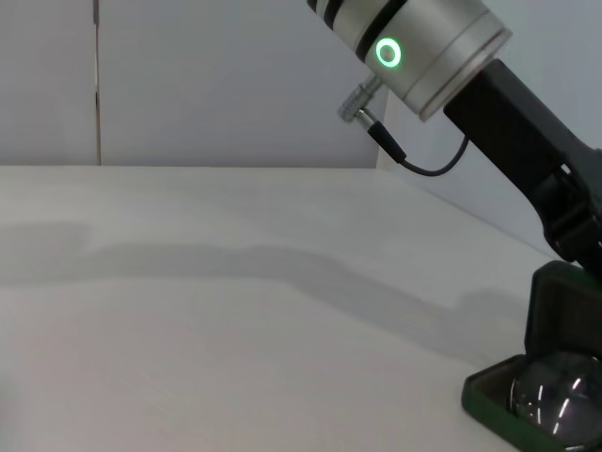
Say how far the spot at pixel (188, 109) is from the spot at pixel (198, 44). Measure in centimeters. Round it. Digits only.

8

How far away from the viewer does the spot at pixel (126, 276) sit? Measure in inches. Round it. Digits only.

18

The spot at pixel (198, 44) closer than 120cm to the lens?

yep

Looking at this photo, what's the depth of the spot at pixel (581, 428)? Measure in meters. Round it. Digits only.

0.32

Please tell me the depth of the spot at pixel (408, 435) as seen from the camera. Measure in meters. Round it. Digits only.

0.33

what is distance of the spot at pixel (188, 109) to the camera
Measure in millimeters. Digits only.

697

